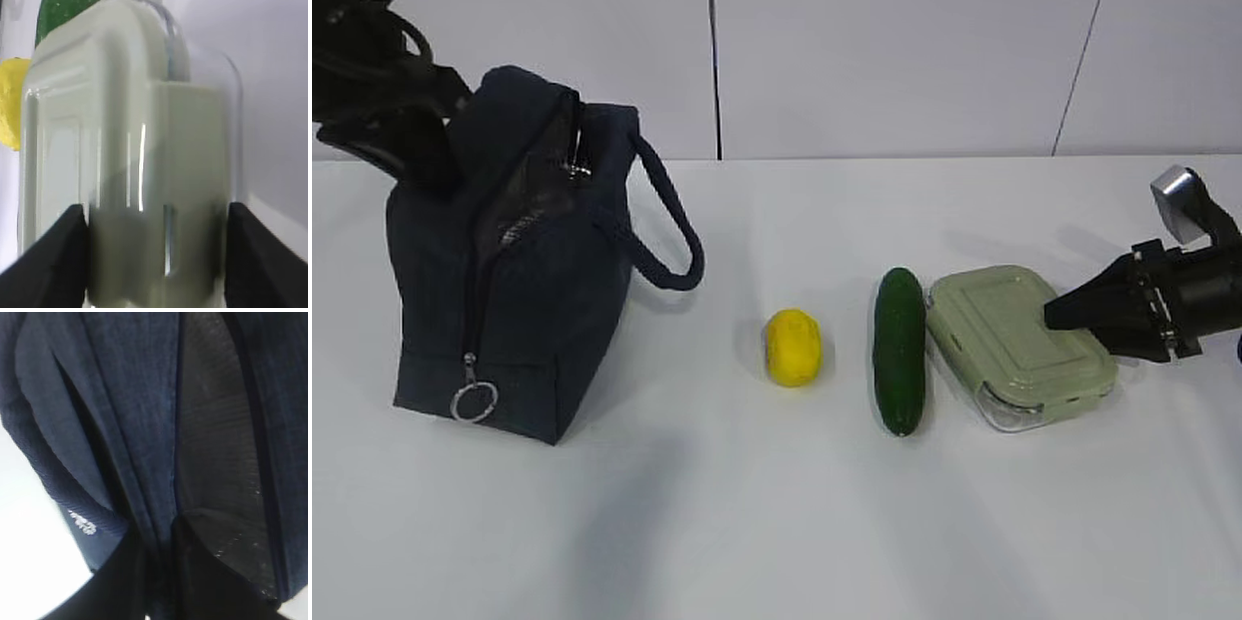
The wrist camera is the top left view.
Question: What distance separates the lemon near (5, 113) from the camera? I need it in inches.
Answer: I'd say 10.9 in.

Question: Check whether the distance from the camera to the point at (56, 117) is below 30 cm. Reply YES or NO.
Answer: YES

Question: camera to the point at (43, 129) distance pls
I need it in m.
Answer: I'd say 0.154 m.

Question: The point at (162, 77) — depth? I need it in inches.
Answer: It's about 3.8 in away.

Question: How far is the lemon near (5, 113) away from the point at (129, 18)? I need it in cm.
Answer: I get 19.6 cm.

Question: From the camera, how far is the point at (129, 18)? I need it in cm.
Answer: Looks like 10.7 cm.

